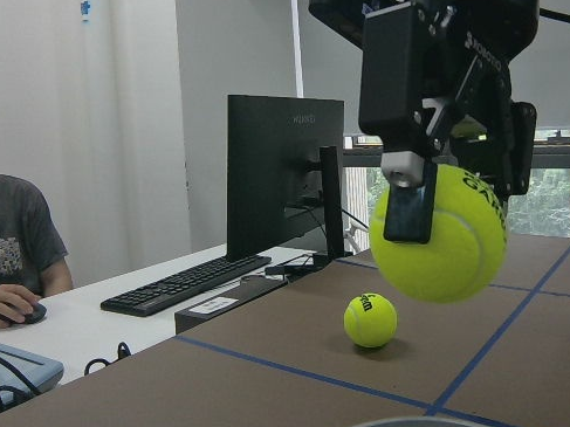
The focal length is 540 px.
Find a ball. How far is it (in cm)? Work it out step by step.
Pixel: (451, 267)
Endpoints: (378, 267), (501, 208)
Size in pixels = √((501 - 378)² + (267 - 208)²) = 136 px
Actual size ≈ 7.7 cm
Depth = focal length × actual size / size in pixels = 540 × 7.7 / 136 = 30.6 cm
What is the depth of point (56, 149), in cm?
241.3
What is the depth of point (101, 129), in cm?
238.3
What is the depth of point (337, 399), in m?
0.574
